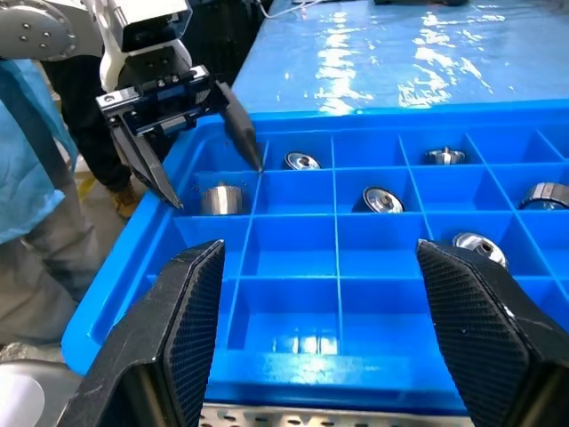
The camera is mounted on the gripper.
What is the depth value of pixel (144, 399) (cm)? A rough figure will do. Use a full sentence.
The camera sees pixel (144, 399) at a depth of 6 centimeters.

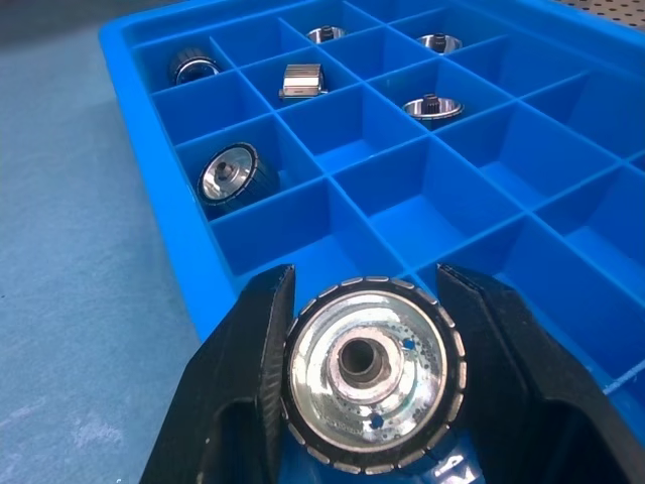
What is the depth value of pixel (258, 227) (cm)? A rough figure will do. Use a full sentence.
The camera sees pixel (258, 227) at a depth of 16 centimeters.

